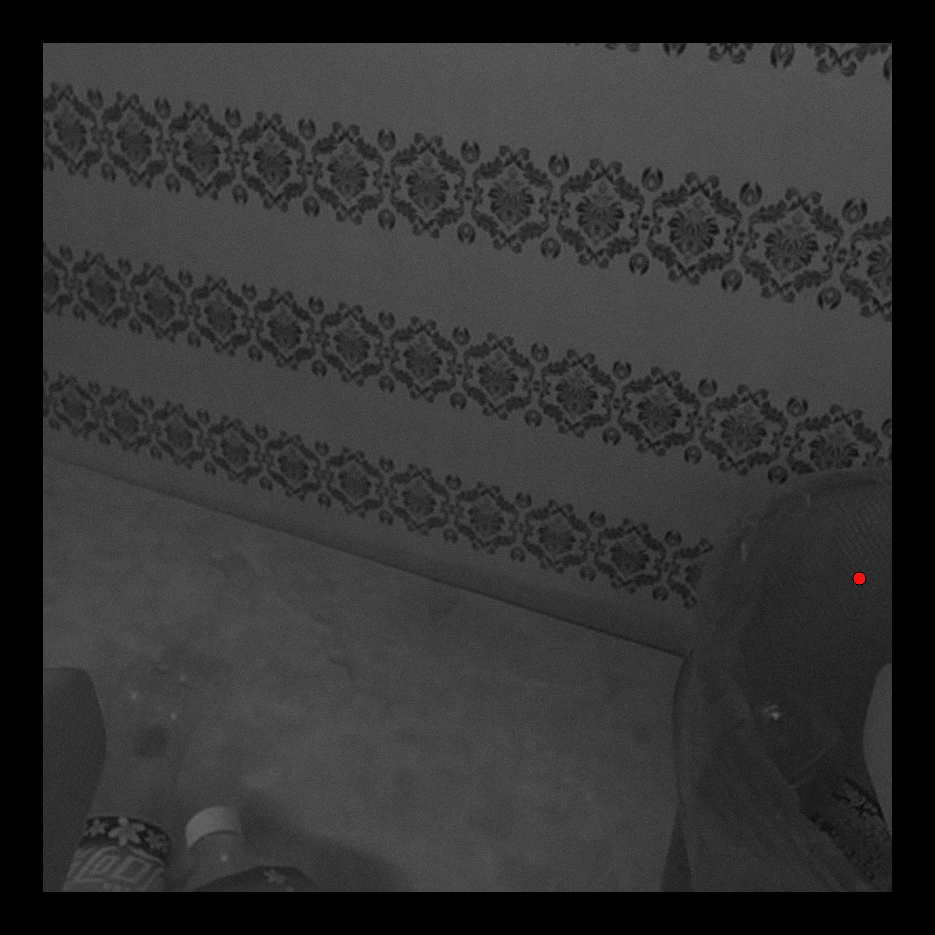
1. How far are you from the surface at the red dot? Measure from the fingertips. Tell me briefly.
approx 36.6 centimeters
